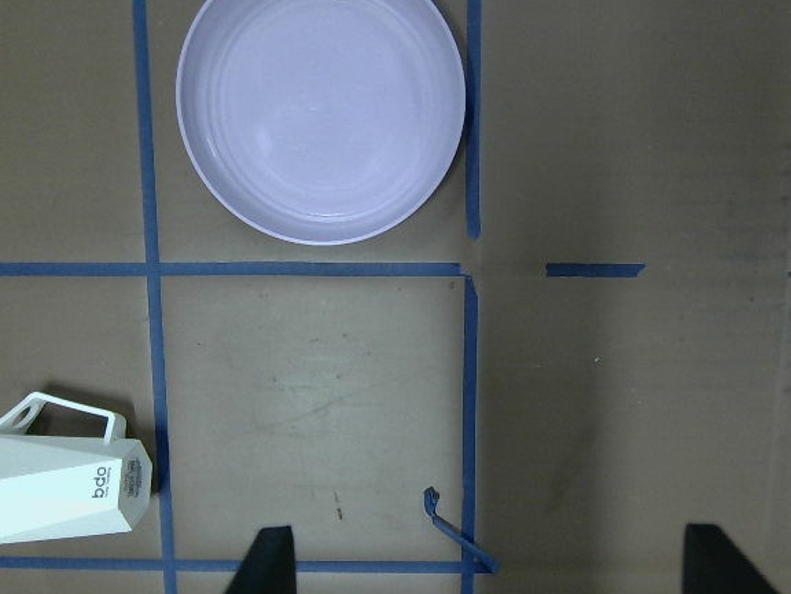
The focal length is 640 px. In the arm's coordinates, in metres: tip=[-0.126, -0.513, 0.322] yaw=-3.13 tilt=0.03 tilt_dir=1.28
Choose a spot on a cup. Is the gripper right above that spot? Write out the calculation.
Cup: pixel (69, 486)
Going straight down, the gripper lands at: (463, 323)
Gap right in the image ≈ -0.272 m
Gap up in the image ≈ -0.102 m
Image right, in the arm's axes = (cos(yaw), sin(yaw)) = (cos(-3.13), sin(-3.13)) = (-1.000, -0.012)
Image up, in the arm's axes = (-sin(yaw), cos(yaw)) = (0.012, -1.000)
Move = gap right × image right + gap up × image up = -0.272 × (-1.000, -0.012) + (-0.102) × (0.012, -1.000) = (0.271, 0.105) m
Goal = tip + move = (-0.126, -0.513) + (0.271, 0.105) = (0.145, -0.408) m
Length of the move = √(0.271² + 0.105²) = 0.291 m
Lined up (within 0.02 m)? 0.291 ≥ 0.02, so no
